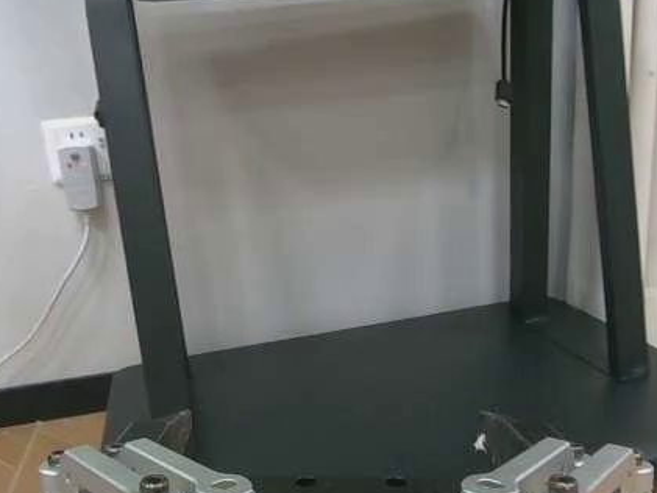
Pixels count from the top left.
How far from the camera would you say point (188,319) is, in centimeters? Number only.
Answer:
89.2
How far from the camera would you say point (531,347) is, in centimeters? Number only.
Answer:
81.7
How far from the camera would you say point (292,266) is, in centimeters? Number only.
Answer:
91.2
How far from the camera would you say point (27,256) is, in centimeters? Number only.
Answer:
82.8
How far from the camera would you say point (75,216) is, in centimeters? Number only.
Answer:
83.0
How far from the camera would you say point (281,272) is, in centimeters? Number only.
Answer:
91.1
